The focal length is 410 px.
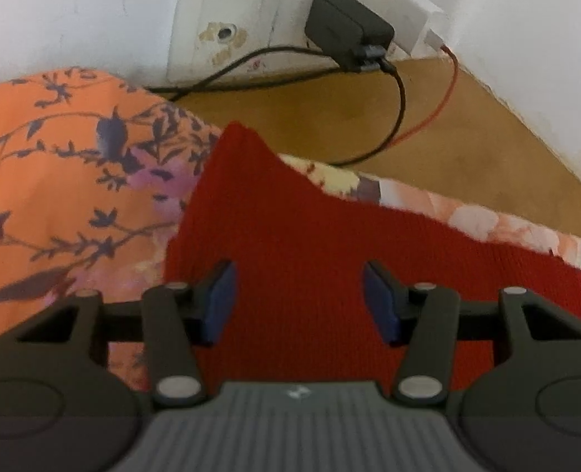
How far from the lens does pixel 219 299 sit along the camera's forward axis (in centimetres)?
11.6

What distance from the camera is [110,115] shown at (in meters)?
0.218

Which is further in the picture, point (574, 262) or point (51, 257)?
point (574, 262)

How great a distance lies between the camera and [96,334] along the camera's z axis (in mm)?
83

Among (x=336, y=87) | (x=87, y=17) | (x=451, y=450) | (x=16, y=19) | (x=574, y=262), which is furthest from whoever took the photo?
(x=336, y=87)

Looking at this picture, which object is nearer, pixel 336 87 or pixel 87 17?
pixel 87 17

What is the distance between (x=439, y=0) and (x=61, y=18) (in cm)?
40.3

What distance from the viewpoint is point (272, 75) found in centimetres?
36.0

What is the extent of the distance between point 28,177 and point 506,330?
23.3 cm

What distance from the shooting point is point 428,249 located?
0.255 meters

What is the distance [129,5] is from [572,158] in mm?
519

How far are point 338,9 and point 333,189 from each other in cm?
15.0

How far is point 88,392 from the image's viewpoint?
60 mm

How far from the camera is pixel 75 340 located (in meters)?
0.075

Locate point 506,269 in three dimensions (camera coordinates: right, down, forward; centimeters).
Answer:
(15.8, 2.9, 27.5)

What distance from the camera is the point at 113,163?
221 mm

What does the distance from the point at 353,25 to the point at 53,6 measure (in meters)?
0.217

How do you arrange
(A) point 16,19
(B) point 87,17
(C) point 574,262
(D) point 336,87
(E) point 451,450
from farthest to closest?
(D) point 336,87 → (C) point 574,262 → (B) point 87,17 → (A) point 16,19 → (E) point 451,450

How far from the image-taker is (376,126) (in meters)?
0.364

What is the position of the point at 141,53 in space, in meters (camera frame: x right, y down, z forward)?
(-0.110, -0.129, 0.265)

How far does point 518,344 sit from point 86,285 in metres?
0.194

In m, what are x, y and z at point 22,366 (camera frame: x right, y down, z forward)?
(-0.049, 0.026, 0.062)

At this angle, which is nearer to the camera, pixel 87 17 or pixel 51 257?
pixel 51 257
